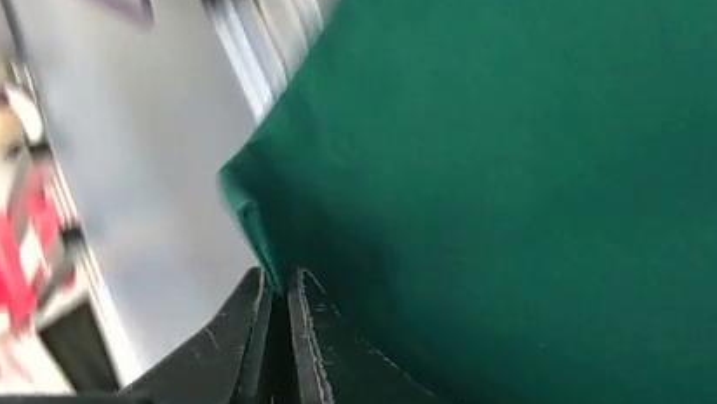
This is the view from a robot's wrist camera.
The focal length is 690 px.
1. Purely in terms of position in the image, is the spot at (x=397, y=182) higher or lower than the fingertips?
Higher.
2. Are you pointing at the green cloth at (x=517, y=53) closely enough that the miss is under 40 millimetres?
No.
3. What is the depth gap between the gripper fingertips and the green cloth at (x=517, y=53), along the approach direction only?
0.086 metres.
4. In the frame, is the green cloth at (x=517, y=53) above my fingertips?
Yes.
